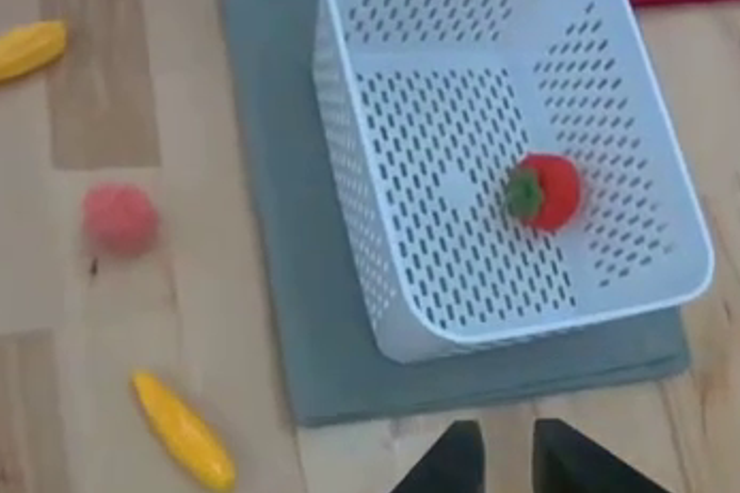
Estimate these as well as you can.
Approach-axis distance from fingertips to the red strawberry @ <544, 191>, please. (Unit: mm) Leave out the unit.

258

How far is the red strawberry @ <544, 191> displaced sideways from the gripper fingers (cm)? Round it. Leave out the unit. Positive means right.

4

